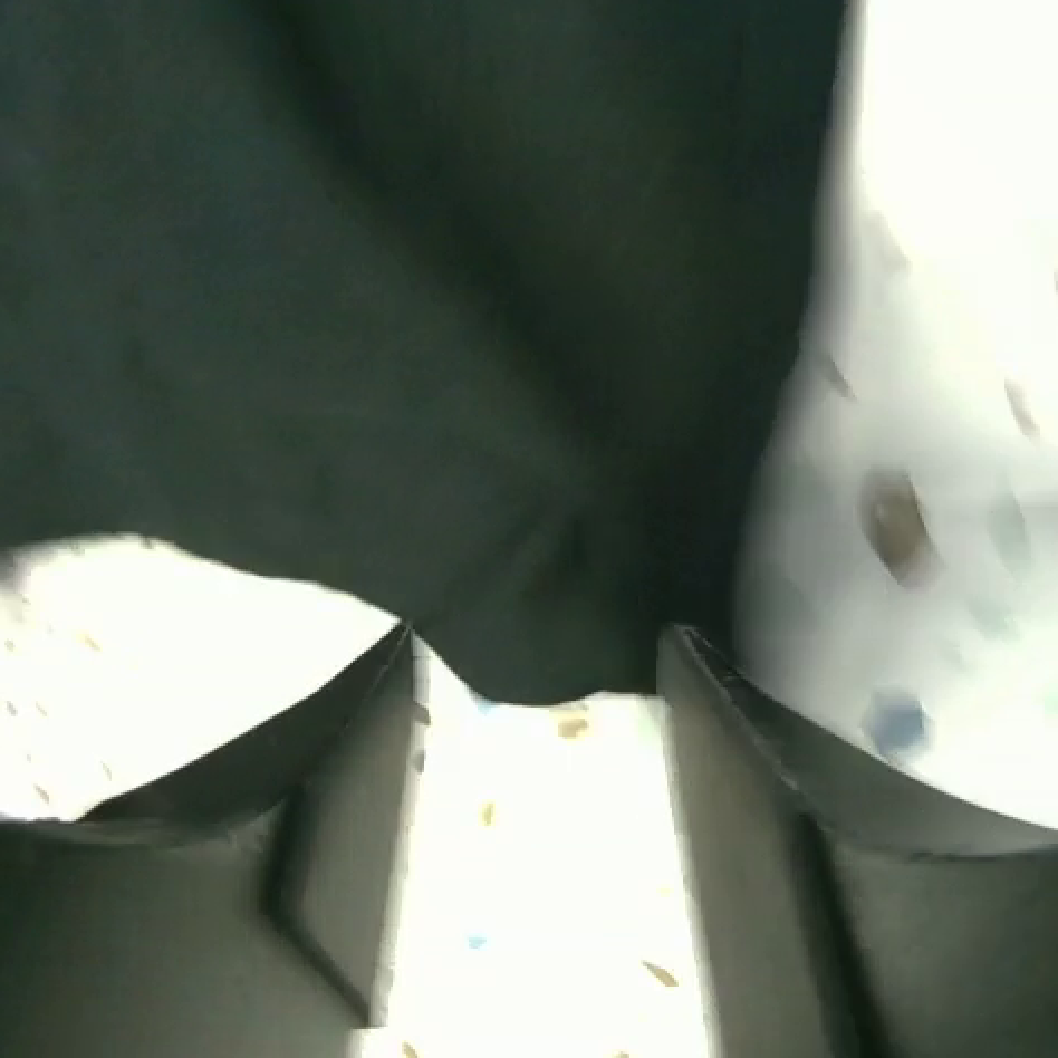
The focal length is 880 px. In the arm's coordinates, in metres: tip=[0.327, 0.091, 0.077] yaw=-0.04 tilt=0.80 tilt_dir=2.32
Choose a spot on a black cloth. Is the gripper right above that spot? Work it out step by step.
Black cloth: at (385, 293)
Where the gripper would land: (683, 554)
Offset right in the picture ≈ -0.067 m
Offset up in the picture ≈ 0.052 m
Picture right, in the arm's axes = (cos(yaw), sin(yaw)) = (cos(-0.04), sin(-0.04)) = (0.999, -0.040)
Picture up, in the arm's axes = (-sin(yaw), cos(yaw)) = (0.040, 0.999)
Move = offset right × picture right + offset up × picture up = -0.067 × (0.999, -0.040) + 0.052 × (0.040, 0.999) = (-0.065, 0.055) m
New position = tip + move = (0.327, 0.091) + (-0.065, 0.055) = (0.262, 0.146) m
Length of the move = √((-0.065)² + 0.055²) = 0.085 m
Lined up (within 0.02 m)? 0.085 ≥ 0.02, so no
